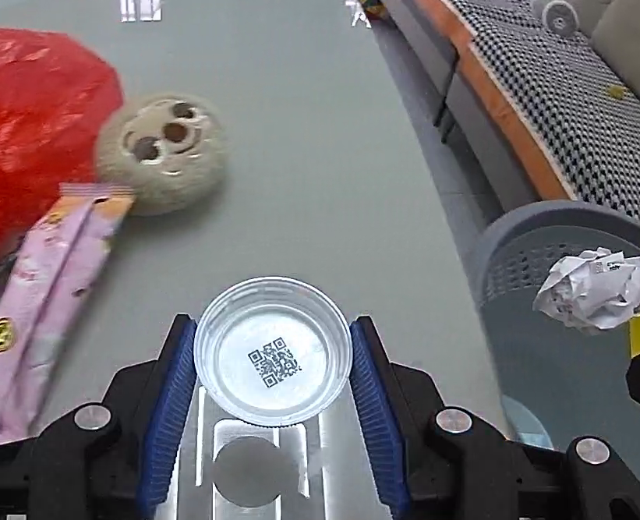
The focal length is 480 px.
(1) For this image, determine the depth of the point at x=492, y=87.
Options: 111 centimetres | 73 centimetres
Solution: 111 centimetres
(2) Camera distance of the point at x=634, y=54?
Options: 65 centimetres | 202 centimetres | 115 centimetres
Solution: 115 centimetres
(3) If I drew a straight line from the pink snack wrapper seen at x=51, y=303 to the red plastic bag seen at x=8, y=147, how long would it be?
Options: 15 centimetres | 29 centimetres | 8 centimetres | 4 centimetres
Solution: 8 centimetres
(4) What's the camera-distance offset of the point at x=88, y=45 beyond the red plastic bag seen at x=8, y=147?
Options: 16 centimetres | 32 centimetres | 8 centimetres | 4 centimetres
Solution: 16 centimetres
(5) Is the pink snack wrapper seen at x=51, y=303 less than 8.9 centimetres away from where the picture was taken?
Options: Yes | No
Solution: No
